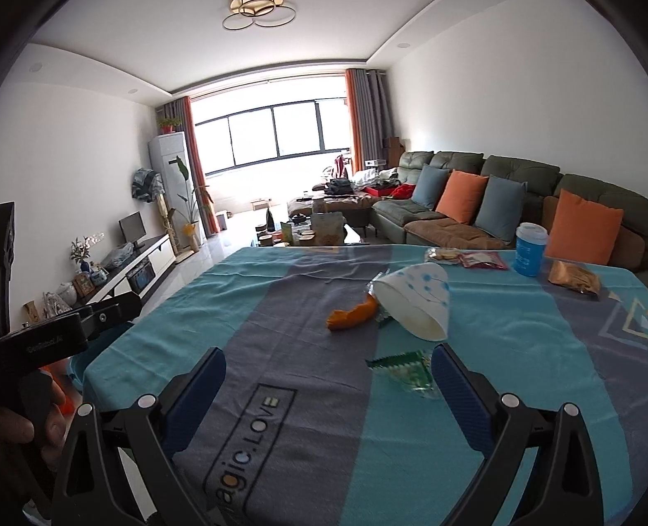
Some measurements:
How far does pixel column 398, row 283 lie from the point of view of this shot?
Around 26 cm.
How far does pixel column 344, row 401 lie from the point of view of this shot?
Around 19 cm.
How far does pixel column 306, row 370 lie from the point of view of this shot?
Around 23 cm.
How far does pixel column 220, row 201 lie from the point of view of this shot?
Around 498 cm.
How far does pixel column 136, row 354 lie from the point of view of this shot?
Around 25 cm.
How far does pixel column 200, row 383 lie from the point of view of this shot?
Around 8 cm.
